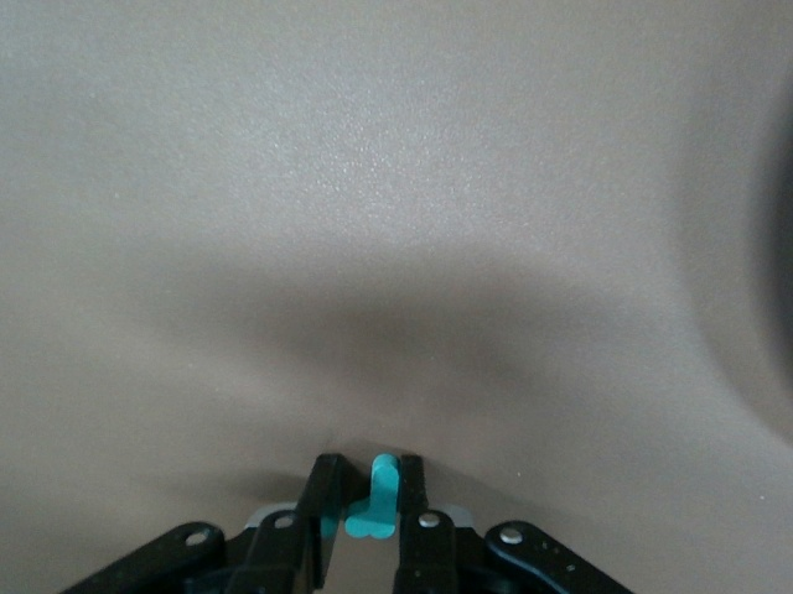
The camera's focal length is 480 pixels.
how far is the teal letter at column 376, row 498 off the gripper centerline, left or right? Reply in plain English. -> Approximately 0.1 inches to the right.
